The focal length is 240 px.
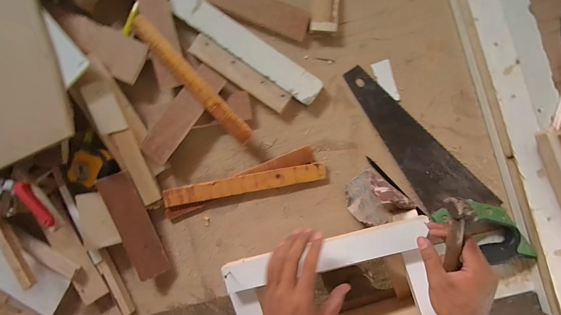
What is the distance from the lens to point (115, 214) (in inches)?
16.55

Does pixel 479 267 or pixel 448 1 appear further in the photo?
pixel 448 1

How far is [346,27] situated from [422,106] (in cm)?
20.4

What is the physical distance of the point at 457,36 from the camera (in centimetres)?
44.0

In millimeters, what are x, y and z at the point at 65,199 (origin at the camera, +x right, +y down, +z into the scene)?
(-393, 76, 443)

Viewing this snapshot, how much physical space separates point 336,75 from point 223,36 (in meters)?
0.222

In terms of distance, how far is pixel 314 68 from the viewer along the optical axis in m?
0.457

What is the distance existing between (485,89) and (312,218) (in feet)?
1.252

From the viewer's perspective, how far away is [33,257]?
0.431 metres

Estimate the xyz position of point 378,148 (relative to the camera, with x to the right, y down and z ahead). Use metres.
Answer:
(0.181, -0.016, 0.448)

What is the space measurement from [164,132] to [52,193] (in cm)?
22.9

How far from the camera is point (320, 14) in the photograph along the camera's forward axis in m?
0.447

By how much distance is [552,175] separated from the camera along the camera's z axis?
0.388m

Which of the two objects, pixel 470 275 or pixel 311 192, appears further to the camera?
pixel 311 192

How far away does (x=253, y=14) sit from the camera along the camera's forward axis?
0.454m

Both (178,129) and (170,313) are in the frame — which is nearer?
(178,129)

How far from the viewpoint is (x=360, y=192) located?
44.9cm

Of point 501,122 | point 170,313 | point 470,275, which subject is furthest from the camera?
point 170,313

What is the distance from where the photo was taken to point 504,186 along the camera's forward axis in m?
0.434

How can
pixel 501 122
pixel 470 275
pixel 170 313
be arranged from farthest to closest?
1. pixel 170 313
2. pixel 501 122
3. pixel 470 275

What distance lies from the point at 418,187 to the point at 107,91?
1.893 ft

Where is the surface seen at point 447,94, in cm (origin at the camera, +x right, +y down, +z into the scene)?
(30.7, -11.7, 44.5)

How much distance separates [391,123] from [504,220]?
0.248 metres
